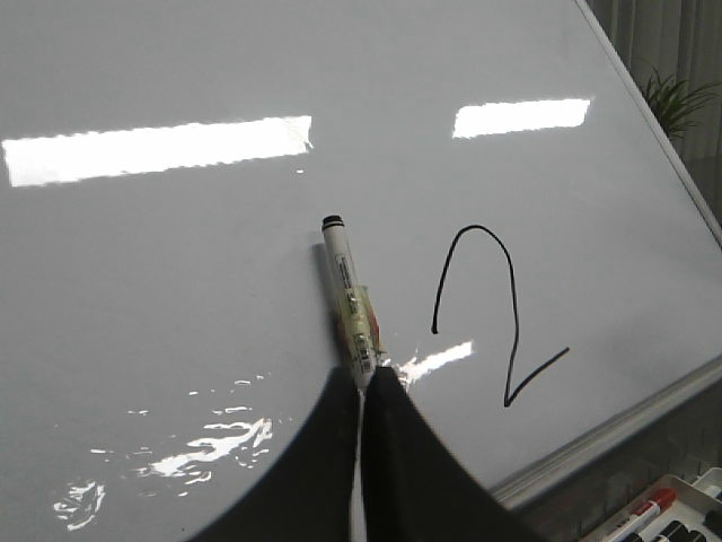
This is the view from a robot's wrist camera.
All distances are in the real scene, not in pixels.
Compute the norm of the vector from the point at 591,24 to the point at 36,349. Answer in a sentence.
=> The direct distance between the point at 591,24 and the point at 36,349 works out to 28.5 inches.
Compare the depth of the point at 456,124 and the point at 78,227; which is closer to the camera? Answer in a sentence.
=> Depth-wise, of the point at 456,124 and the point at 78,227, the nearer is the point at 78,227.
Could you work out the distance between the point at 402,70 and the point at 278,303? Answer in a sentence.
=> Taking depth into account, the point at 402,70 and the point at 278,303 are 10.3 inches apart.
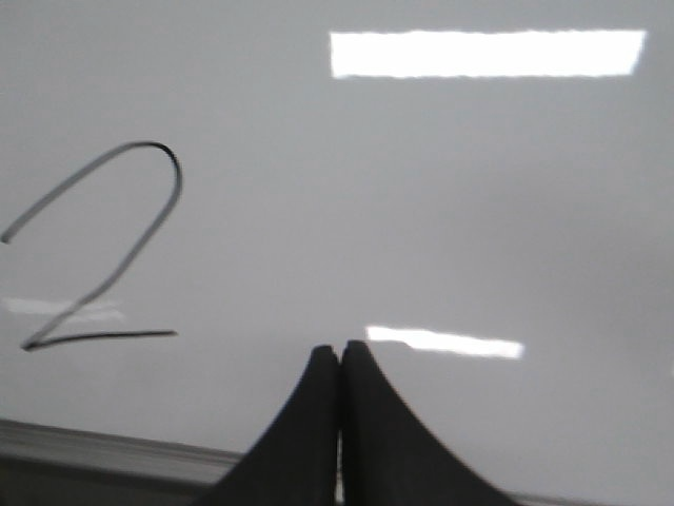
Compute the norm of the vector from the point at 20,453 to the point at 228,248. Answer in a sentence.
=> The direct distance between the point at 20,453 and the point at 228,248 works out to 6.2 inches.
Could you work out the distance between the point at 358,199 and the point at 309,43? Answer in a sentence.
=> Taking depth into account, the point at 358,199 and the point at 309,43 are 4.3 inches apart.
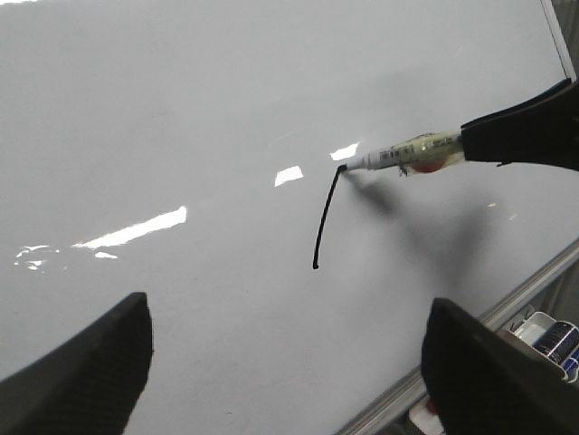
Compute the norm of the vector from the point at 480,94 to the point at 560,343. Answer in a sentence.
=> The direct distance between the point at 480,94 and the point at 560,343 works out to 14.7 inches.
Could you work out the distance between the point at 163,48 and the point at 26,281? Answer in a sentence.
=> Taking depth into account, the point at 163,48 and the point at 26,281 are 5.9 inches apart.
